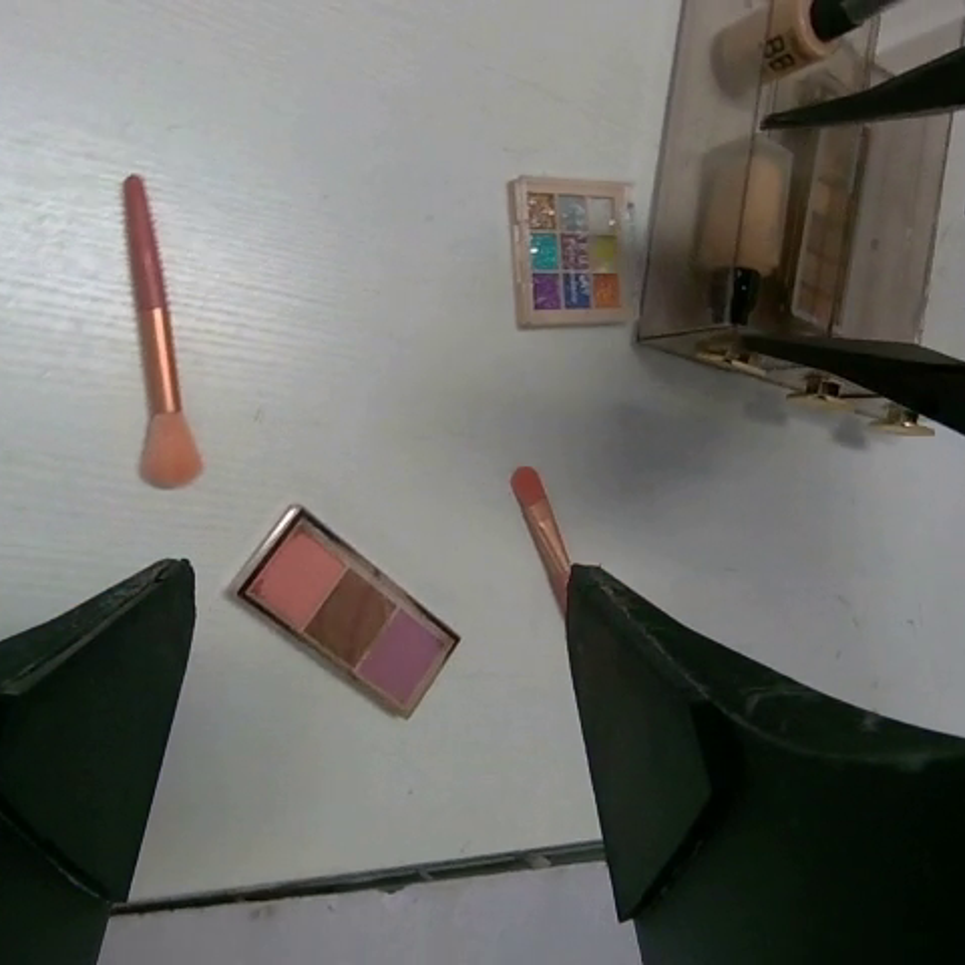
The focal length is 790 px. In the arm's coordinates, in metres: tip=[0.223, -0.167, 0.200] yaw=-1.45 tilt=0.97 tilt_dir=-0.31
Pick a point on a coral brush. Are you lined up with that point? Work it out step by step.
Coral brush: pixel (149, 332)
Where the gripper would land if lowered straight down: (151, 518)
Offset right in the image ≈ -0.002 m
Offset up in the image ≈ 0.072 m
Image right, in the arm's axes = (cos(yaw), sin(yaw)) = (cos(-1.45), sin(-1.45)) = (0.121, -0.993)
Image up, in the arm's axes = (-sin(yaw), cos(yaw)) = (0.993, 0.121)
Move = offset right * image right + offset up * image up = -0.002 * (0.121, -0.993) + 0.072 * (0.993, 0.121) = (0.071, 0.011) m
Goal = tip + move = (0.223, -0.167) + (0.071, 0.011) = (0.294, -0.156) m
Distance to move = sqrt(0.071^2 + 0.011^2) = 0.072 m
Lined up (within 0.02 m)? 0.072 >= 0.02, so no
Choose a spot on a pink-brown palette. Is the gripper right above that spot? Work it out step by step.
Pink-brown palette: pixel (346, 610)
Where the gripper would land if lowered straight down: (151, 518)
Offset right in the image ≈ 0.081 m
Offset up in the image ≈ -0.043 m
Image right, in the arm's axes = (cos(yaw), sin(yaw)) = (cos(-1.45), sin(-1.45)) = (0.121, -0.993)
Image up, in the arm's axes = (-sin(yaw), cos(yaw)) = (0.993, 0.121)
Move = offset right * image right + offset up * image up = 0.081 * (0.121, -0.993) + (-0.043) * (0.993, 0.121) = (-0.033, -0.086) m
Goal = tip + move = (0.223, -0.167) + (-0.033, -0.086) = (0.190, -0.253) m
Distance to move = sqrt((-0.033)^2 + (-0.086)^2) = 0.092 m
Lined up (within 0.02 m)? 0.092 >= 0.02, so no
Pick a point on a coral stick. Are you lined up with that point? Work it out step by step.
Coral stick: pixel (541, 535)
Where the gripper would land if lowered straight down: (151, 518)
Offset right in the image ≈ 0.189 m
Offset up in the image ≈ -0.015 m
Image right, in the arm's axes = (cos(yaw), sin(yaw)) = (cos(-1.45), sin(-1.45)) = (0.121, -0.993)
Image up, in the arm's axes = (-sin(yaw), cos(yaw)) = (0.993, 0.121)
Move = offset right * image right + offset up * image up = 0.189 * (0.121, -0.993) + (-0.015) * (0.993, 0.121) = (0.008, -0.189) m
Goal = tip + move = (0.223, -0.167) + (0.008, -0.189) = (0.231, -0.356) m
Distance to move = sqrt(0.008^2 + (-0.189)^2) = 0.189 m
Lined up (within 0.02 m)? 0.189 >= 0.02, so no
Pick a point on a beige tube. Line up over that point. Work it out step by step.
Beige tube: pixel (783, 41)
Where the gripper would land if lowered straight down: (151, 518)
Offset right in the image ≈ 0.305 m
Offset up in the image ≈ 0.239 m
Image right, in the arm's axes = (cos(yaw), sin(yaw)) = (cos(-1.45), sin(-1.45)) = (0.121, -0.993)
Image up, in the arm's axes = (-sin(yaw), cos(yaw)) = (0.993, 0.121)
Move = offset right * image right + offset up * image up = 0.305 * (0.121, -0.993) + 0.239 * (0.993, 0.121) = (0.274, -0.274) m
Goal = tip + move = (0.223, -0.167) + (0.274, -0.274) = (0.497, -0.441) m
Distance to move = sqrt(0.274^2 + (-0.274)^2) = 0.387 m
Already lined up (within 0.02 m)? 0.387 >= 0.02, so no
